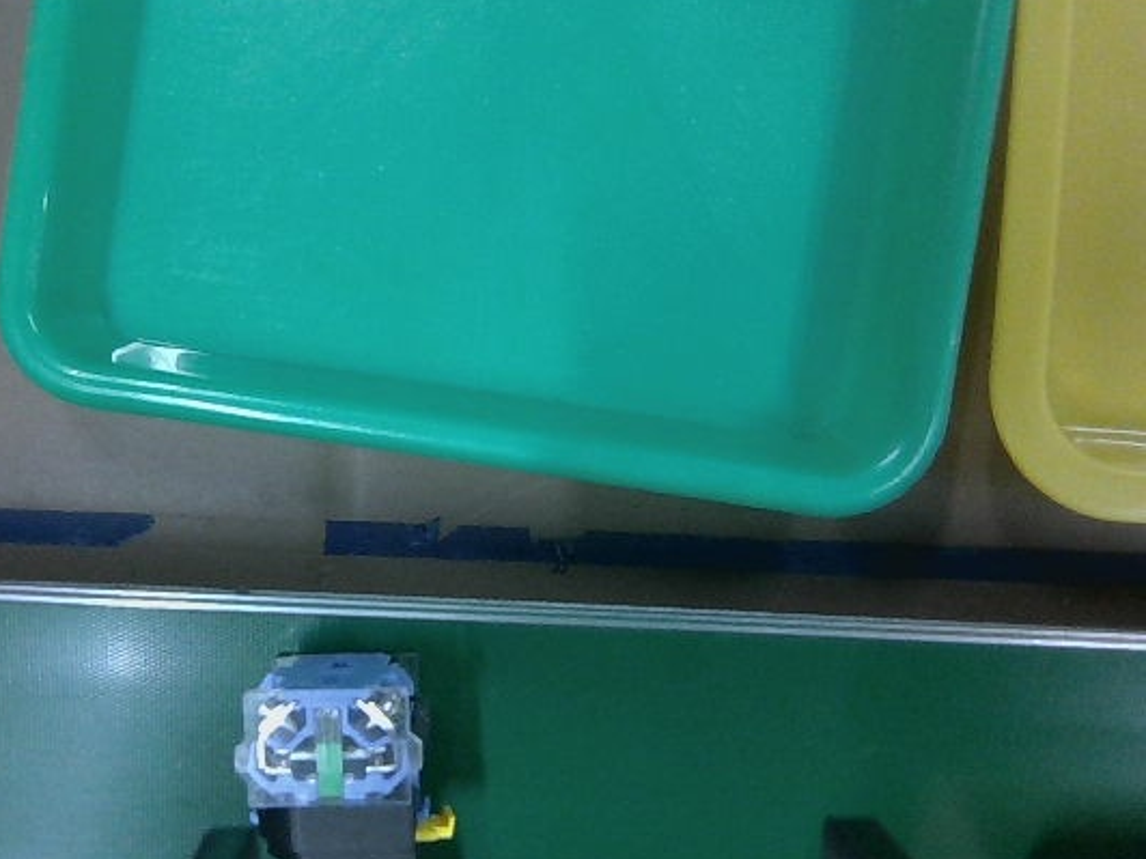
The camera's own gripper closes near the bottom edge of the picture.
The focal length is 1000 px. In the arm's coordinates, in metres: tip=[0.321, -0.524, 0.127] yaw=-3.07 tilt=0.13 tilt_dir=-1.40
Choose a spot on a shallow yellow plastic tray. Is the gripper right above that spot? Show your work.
Shallow yellow plastic tray: pixel (1071, 270)
Where the gripper would land: (519, 756)
Offset right in the image ≈ 0.160 m
Offset up in the image ≈ 0.118 m
Image right, in the arm's axes = (cos(yaw), sin(yaw)) = (cos(-3.07), sin(-3.07)) = (-0.997, -0.072)
Image up, in the arm's axes = (-sin(yaw), cos(yaw)) = (0.072, -0.997)
Move = offset right · image right + offset up · image up = 0.160 · (-0.997, -0.072) + 0.118 · (0.072, -0.997) = (-0.151, -0.129) m
New position = tip + move = (0.321, -0.524) + (-0.151, -0.129) = (0.170, -0.653) m
Distance to move = √((-0.151)² + (-0.129)²) = 0.199 m
Lined up (within 0.02 m)? 0.199 ≥ 0.02, so no
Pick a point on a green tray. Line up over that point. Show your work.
Green tray: pixel (617, 231)
Where the gripper would land: (519, 756)
Offset right in the image ≈ 0.033 m
Offset up in the image ≈ 0.132 m
Image right, in the arm's axes = (cos(yaw), sin(yaw)) = (cos(-3.07), sin(-3.07)) = (-0.997, -0.072)
Image up, in the arm's axes = (-sin(yaw), cos(yaw)) = (0.072, -0.997)
Move = offset right · image right + offset up · image up = 0.033 · (-0.997, -0.072) + 0.132 · (0.072, -0.997) = (-0.023, -0.134) m
New position = tip + move = (0.321, -0.524) + (-0.023, -0.134) = (0.298, -0.658) m
Distance to move = √((-0.023)² + (-0.134)²) = 0.136 m
Lined up to begin with (within 0.02 m)? 0.136 ≥ 0.02, so no
